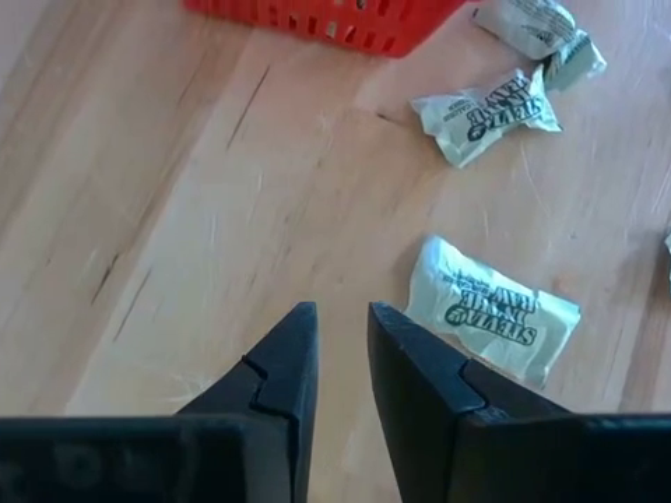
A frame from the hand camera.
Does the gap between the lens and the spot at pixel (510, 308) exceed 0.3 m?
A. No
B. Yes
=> A
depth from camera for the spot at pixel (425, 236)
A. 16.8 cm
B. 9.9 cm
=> A
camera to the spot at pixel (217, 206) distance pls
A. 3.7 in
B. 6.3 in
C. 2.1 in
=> B
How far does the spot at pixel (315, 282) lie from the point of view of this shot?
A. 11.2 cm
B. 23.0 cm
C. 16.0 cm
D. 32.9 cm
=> C
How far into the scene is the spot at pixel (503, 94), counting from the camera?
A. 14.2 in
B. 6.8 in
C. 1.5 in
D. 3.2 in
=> B
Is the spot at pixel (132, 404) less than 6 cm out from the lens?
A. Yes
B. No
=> B
